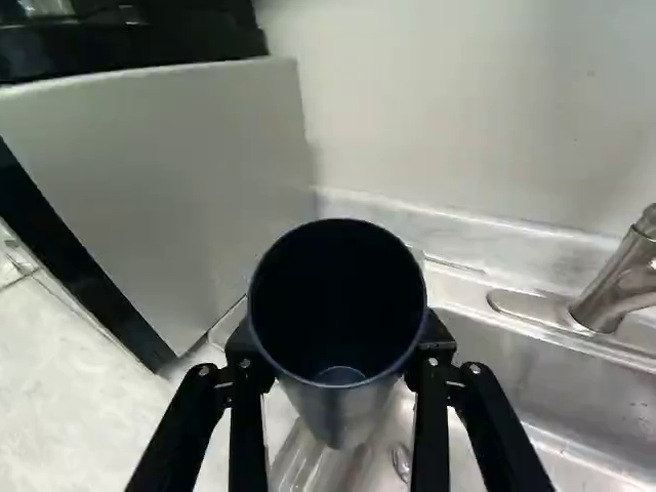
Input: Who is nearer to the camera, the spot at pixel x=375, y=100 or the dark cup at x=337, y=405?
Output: the dark cup at x=337, y=405
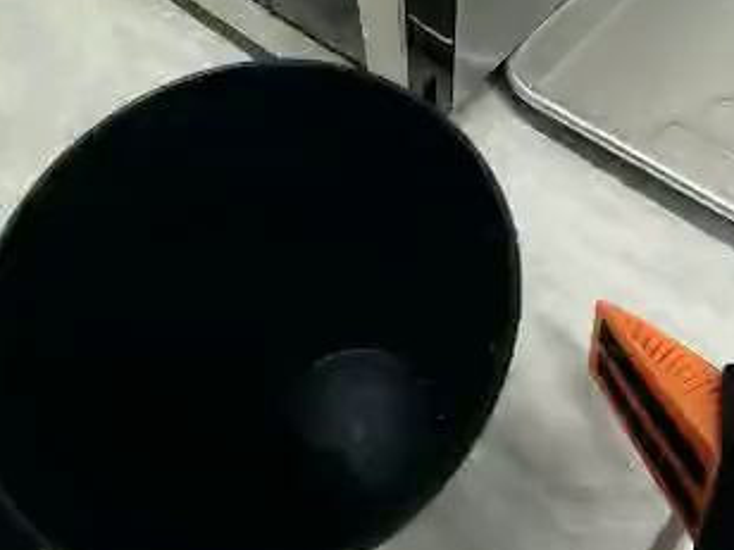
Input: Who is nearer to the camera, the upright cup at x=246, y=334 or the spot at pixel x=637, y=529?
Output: the upright cup at x=246, y=334
